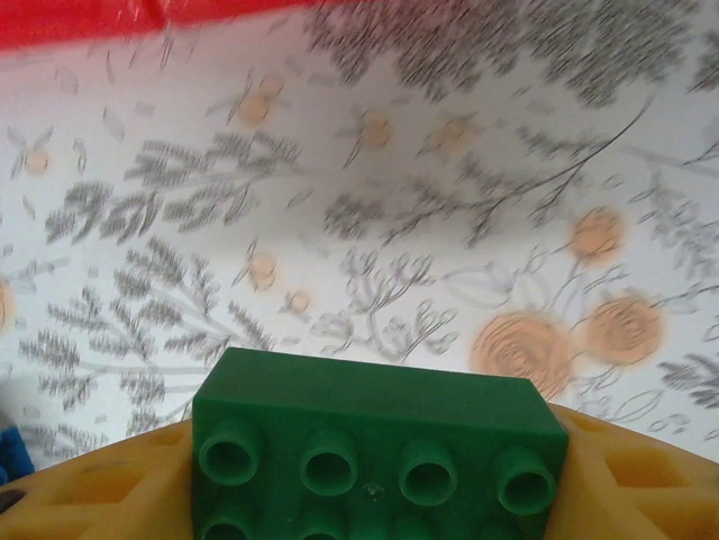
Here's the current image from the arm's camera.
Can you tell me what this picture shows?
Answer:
A green toy building brick is held between two yellow-orange gripper fingers above a white surface printed with grey branches and orange flowers.
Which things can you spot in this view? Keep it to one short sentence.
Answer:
I can see a green brick, yellow-orange gripper fingers, a patterned white surface, a red strip along the top and a bit of something blue at the left edge.
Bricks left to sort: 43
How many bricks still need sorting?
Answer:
43 bricks
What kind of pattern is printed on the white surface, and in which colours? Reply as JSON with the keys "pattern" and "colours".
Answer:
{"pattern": "botanical, with leafy branches and flowers", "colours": ["grey", "orange"]}
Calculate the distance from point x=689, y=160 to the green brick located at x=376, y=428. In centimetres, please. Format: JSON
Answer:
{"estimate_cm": 16.6}
